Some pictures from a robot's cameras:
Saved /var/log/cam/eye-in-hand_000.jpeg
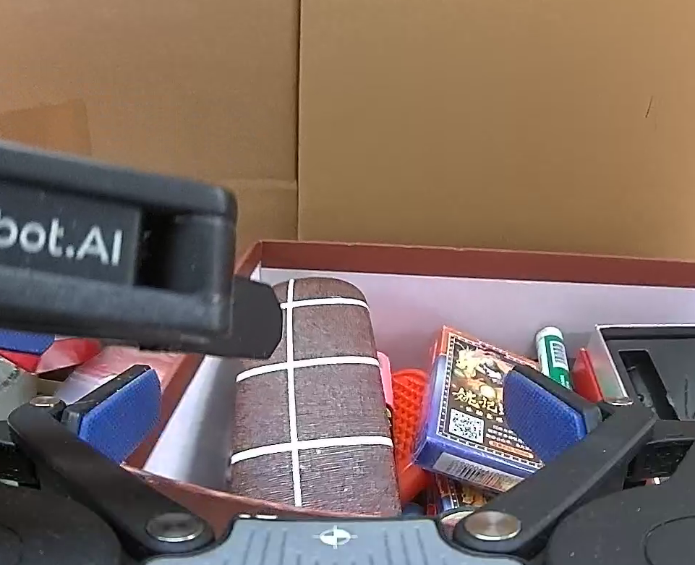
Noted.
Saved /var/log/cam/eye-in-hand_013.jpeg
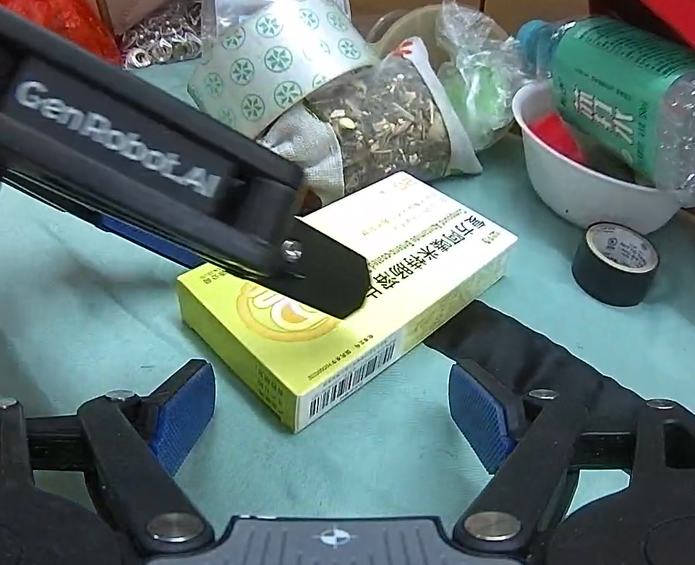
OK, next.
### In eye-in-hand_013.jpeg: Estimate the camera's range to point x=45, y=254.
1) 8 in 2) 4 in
1

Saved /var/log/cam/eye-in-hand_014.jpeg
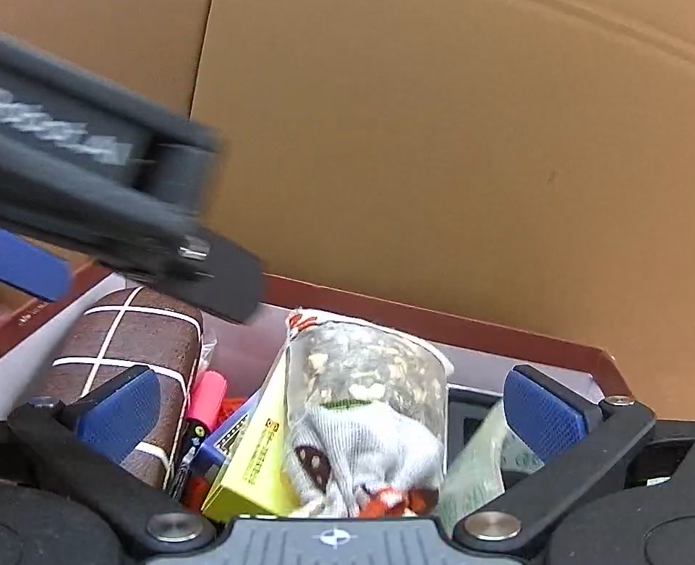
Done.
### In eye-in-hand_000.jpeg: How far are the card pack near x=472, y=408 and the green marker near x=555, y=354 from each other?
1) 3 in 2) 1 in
1

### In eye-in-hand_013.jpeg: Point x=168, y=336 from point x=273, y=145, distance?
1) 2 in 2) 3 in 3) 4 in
3

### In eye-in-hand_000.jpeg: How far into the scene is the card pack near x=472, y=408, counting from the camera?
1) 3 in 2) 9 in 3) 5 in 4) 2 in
2

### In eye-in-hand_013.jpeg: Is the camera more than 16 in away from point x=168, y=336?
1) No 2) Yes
1

